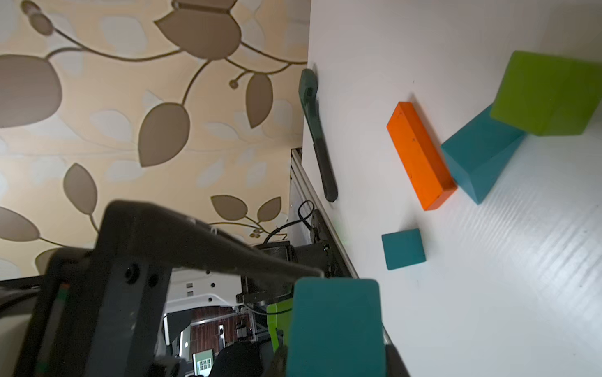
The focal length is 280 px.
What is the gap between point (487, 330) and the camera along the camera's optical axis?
0.17 m

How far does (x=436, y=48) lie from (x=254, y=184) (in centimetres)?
59.3

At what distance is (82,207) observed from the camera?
684 mm

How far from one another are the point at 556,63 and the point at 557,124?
2.3 cm

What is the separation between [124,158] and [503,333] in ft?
2.34

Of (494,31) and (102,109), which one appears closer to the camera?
(494,31)

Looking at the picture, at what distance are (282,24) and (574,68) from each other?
1.810 feet

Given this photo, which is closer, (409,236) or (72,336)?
(72,336)

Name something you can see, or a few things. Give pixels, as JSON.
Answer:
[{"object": "teal block", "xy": [333, 340]}]

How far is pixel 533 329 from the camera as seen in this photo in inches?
5.57

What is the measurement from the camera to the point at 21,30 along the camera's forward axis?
0.51 metres

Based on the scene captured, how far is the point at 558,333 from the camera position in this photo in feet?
0.42

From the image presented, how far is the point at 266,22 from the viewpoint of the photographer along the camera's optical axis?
0.57 m

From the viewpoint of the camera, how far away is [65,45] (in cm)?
53.0

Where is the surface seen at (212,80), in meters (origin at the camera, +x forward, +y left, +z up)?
(0.601, 0.173, 0.202)

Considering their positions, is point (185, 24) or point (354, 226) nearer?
point (354, 226)

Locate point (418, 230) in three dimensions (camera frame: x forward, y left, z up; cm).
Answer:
(23.6, -10.7, -3.5)

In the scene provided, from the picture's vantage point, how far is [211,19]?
0.55 m
